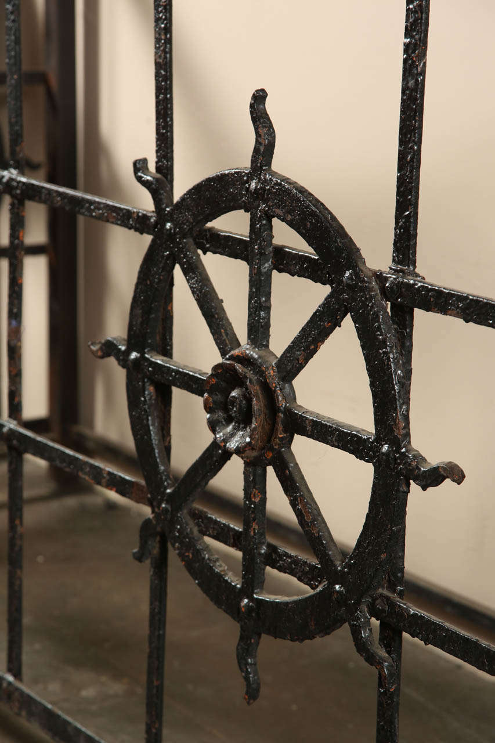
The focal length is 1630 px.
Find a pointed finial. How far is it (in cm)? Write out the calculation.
Location: (262, 132)
Endpoints: (259, 88), (260, 172)
Apparent size = √((260 − 259)² + (172 − 88)²) = 84 px
Physical size ≈ 5.6 cm
Depth = focal length × physical size ÷ apparent size = 1630 × 5.6 ÷ 84 = 108.7 cm
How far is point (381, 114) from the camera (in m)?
1.135
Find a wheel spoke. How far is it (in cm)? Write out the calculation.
Location: (259, 278)
Endpoints: (258, 347), (261, 206)
Apparent size = √((261 − 258)² + (347 − 206)²) = 141 px
Physical size ≈ 9.6 cm
Depth = focal length × physical size ÷ apparent size = 1630 × 9.6 ÷ 141 = 111.0 cm
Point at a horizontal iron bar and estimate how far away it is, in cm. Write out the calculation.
Location: (280, 254)
Endpoints: (195, 235), (329, 275)
Apparent size = √((329 − 195)² + (275 − 235)²) = 140 px
Physical size ≈ 9.5 cm
Depth = focal length × physical size ÷ apparent size = 1630 × 9.5 ÷ 140 = 110.6 cm
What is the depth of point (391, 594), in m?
1.066
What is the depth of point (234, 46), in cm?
122.7
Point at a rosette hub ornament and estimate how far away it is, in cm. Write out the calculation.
Location: (249, 406)
Endpoints: (240, 347), (258, 464)
Apparent size = √((258 − 240)² + (464 − 347)²) = 118 px
Physical size ≈ 8.0 cm
Depth = focal length × physical size ÷ apparent size = 1630 × 8.0 ÷ 118 = 110.5 cm
